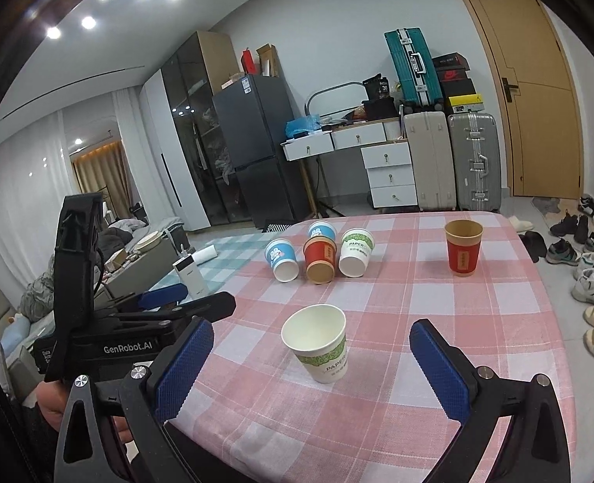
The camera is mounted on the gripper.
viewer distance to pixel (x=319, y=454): 0.179 m.
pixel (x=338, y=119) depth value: 1.810 m.
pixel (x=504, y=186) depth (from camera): 1.512 m.
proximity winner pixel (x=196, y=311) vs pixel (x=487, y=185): Pixel (x=196, y=311).
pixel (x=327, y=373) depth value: 0.253 m.
